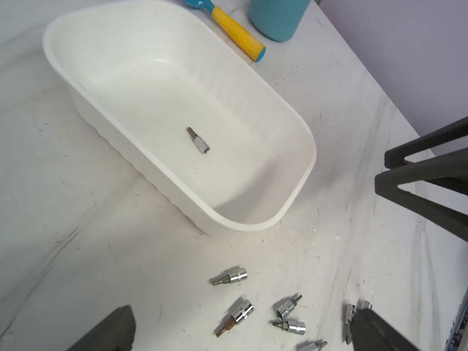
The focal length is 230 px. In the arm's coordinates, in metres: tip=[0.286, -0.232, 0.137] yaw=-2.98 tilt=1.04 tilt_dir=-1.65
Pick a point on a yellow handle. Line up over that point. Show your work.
Yellow handle: pixel (248, 42)
Spot straight below the gripper: (192, 327)
Error right in the image ≈ 0.040 m
Error up in the image ≈ 0.376 m
Image right, in the arm's axes = (cos(yaw), sin(yaw)) = (cos(-2.98), sin(-2.98)) = (-0.987, -0.161)
Image up, in the arm's axes = (-sin(yaw), cos(yaw)) = (0.161, -0.987)
Move = error right × image right + error up × image up = 0.040 × (-0.987, -0.161) + 0.376 × (0.161, -0.987) = (0.021, -0.378) m
Target = tip + move = (0.286, -0.232) + (0.021, -0.378) = (0.307, -0.610) m
Length of the move = √(0.021² + (-0.378)²) = 0.379 m
Already lined up (within 0.02 m)? 0.379 ≥ 0.02, so no
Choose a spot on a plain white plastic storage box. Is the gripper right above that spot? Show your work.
Plain white plastic storage box: pixel (155, 77)
Spot straight below the gripper: (192, 327)
Error right in the image ≈ -0.077 m
Error up in the image ≈ 0.253 m
Image right, in the arm's axes = (cos(yaw), sin(yaw)) = (cos(-2.98), sin(-2.98)) = (-0.987, -0.161)
Image up, in the arm's axes = (-sin(yaw), cos(yaw)) = (0.161, -0.987)
Move = error right × image right + error up × image up = -0.077 × (-0.987, -0.161) + 0.253 × (0.161, -0.987) = (0.117, -0.237) m
Target = tip + move = (0.286, -0.232) + (0.117, -0.237) = (0.403, -0.469) m
Length of the move = √(0.117² + (-0.237)²) = 0.264 m
Lined up (within 0.02 m)? 0.264 ≥ 0.02, so no
